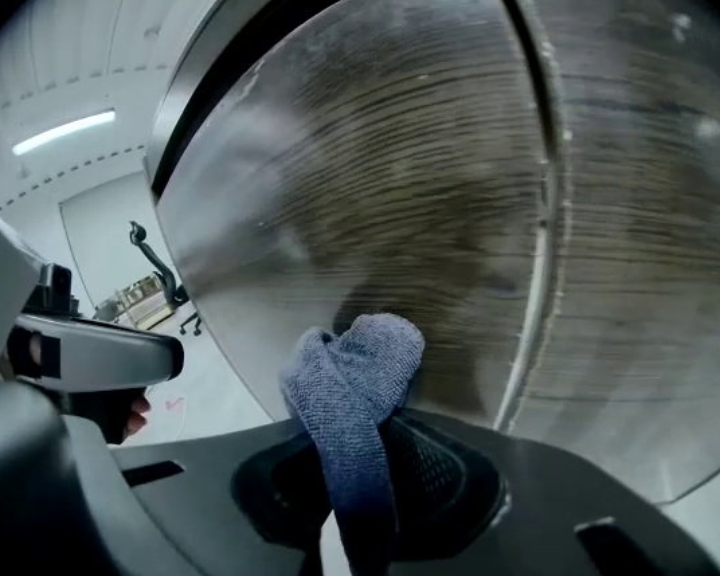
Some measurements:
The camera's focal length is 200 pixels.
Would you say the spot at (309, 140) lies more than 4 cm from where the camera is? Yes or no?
Yes

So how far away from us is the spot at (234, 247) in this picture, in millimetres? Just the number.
137

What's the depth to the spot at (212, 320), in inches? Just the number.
8.9

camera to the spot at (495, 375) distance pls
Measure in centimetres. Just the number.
8.3

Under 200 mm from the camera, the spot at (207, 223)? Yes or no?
Yes

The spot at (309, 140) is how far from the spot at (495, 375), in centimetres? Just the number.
13.9

